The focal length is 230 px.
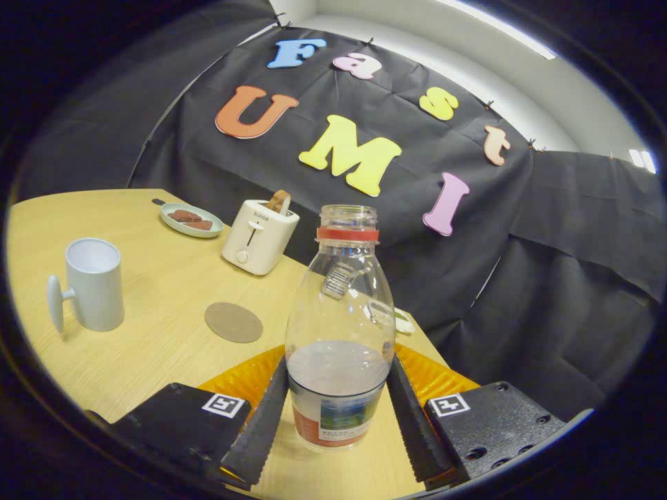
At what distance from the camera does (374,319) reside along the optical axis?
100mm

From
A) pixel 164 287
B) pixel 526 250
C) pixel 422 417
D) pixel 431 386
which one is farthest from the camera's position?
pixel 526 250

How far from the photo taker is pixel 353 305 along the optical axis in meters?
0.099

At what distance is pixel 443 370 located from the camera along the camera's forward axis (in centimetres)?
9.4

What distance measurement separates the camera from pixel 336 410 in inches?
3.67

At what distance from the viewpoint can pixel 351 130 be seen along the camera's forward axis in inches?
31.52

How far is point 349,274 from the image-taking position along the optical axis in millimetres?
103

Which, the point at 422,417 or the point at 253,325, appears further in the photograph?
the point at 253,325

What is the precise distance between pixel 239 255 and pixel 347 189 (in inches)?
20.47

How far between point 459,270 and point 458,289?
11.1 centimetres

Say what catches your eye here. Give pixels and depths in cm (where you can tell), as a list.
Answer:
- white toaster (258,236): 47.1 cm
- pale blue cup (94,285)
- small plate (191,220): 59.9 cm
- clear plastic bottle (342,305)
- orange mat (241,378): 9.1 cm
- wooden table (165,278): 32.6 cm

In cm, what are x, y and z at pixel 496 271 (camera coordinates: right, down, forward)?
(80.6, 11.6, 91.5)

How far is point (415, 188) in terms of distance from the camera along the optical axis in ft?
2.808

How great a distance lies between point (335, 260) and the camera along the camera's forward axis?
106 millimetres

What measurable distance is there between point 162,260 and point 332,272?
1.422ft

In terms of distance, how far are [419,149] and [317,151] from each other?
432mm

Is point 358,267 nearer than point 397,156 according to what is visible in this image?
Yes

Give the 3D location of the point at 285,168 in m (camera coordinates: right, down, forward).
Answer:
(-0.181, -0.356, 0.802)
